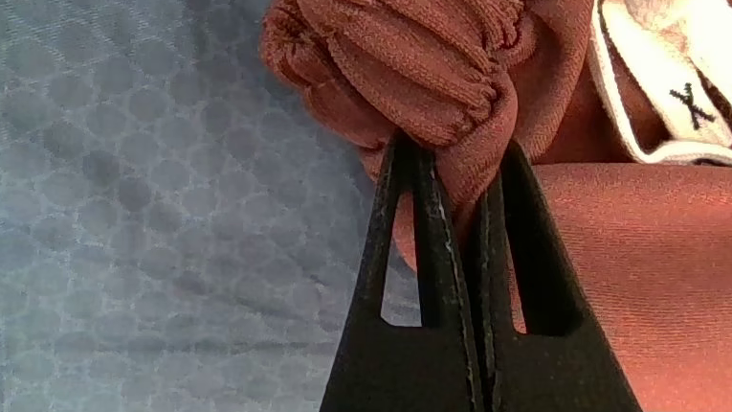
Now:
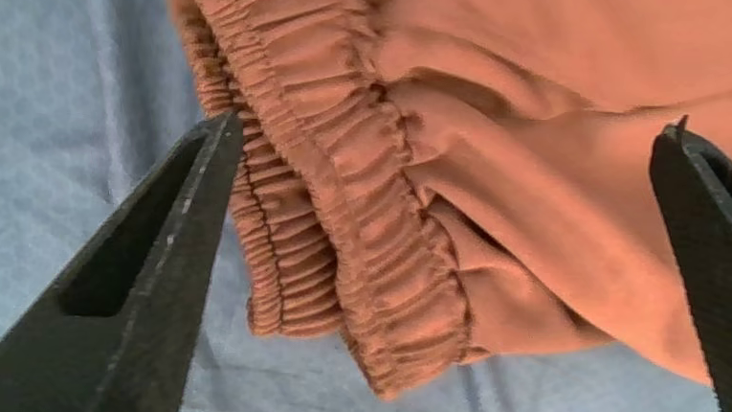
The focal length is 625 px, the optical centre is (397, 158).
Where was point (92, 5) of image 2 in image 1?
out of view
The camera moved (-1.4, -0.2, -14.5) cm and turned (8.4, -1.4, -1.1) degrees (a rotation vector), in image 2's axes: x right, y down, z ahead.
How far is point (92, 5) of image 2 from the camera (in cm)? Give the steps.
In image 1: out of view, so can't triangulate
Depth by eye ≈ 21.3 cm
